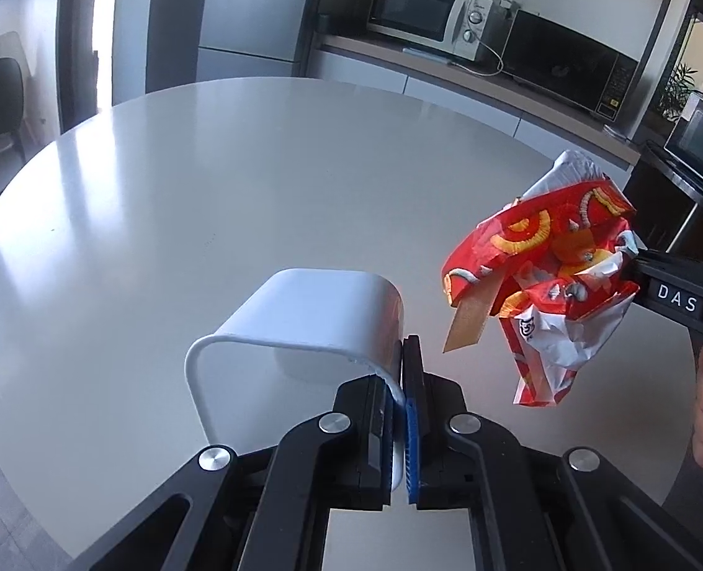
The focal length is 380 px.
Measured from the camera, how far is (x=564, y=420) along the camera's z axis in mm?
194

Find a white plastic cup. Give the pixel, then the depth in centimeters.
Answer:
(306, 314), 11.0 centimeters

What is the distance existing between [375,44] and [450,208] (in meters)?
1.004

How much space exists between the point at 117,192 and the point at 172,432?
0.764 feet

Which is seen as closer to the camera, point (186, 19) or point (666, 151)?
point (666, 151)

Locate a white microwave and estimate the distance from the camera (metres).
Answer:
[430, 16], 1.035 metres

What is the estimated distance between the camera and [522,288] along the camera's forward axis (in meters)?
0.159

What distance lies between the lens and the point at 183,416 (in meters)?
0.165

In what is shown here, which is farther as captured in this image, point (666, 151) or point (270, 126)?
point (666, 151)

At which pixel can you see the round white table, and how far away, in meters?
(206, 196), 0.302 meters

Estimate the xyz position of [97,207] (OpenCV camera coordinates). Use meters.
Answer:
(-0.218, -0.060, 0.265)

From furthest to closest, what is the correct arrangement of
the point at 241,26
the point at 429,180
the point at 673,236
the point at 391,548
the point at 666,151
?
the point at 241,26 → the point at 673,236 → the point at 666,151 → the point at 429,180 → the point at 391,548

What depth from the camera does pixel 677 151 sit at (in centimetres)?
82.8

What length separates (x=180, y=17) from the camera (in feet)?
3.720

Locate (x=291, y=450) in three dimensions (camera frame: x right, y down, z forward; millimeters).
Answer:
(-13, 35, 75)

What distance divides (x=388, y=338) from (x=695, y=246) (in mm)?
1934

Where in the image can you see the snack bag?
(554, 277)

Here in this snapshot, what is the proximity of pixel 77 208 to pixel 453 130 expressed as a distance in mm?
527

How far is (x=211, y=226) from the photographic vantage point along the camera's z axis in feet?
0.902

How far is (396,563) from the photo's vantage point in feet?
0.427

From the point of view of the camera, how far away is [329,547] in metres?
0.132
